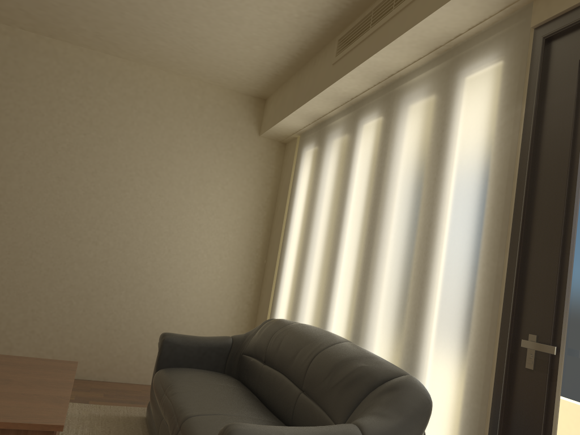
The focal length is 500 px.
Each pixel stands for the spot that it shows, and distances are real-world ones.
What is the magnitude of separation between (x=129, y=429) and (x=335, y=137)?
2634 millimetres

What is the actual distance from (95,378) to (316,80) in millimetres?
3280

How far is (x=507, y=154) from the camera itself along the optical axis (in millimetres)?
2202

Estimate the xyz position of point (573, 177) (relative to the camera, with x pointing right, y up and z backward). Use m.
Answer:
(1.09, 0.16, -1.93)

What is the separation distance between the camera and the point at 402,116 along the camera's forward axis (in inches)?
123

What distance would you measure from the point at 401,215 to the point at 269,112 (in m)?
2.51

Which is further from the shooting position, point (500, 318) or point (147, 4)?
point (147, 4)

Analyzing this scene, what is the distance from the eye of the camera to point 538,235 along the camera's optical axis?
201 cm

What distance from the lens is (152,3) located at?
366 centimetres

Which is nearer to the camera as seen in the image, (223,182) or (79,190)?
(79,190)

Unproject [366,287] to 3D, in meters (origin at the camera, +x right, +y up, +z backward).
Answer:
(0.48, -0.43, -3.12)

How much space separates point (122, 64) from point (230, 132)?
1.21 meters

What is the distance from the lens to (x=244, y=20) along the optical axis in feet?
12.1

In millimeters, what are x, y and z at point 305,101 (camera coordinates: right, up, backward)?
(121, 937, -4064)

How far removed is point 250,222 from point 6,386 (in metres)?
3.03

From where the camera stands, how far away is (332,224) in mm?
3787

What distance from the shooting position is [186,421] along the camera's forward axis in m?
2.46

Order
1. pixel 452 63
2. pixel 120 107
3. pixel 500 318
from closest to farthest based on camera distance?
pixel 500 318, pixel 452 63, pixel 120 107

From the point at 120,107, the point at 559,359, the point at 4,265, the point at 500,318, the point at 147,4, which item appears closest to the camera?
the point at 559,359

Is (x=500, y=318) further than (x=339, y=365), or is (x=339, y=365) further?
(x=339, y=365)

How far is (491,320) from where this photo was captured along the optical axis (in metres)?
2.10

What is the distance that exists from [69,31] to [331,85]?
2.46 meters

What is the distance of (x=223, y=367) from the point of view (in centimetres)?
383
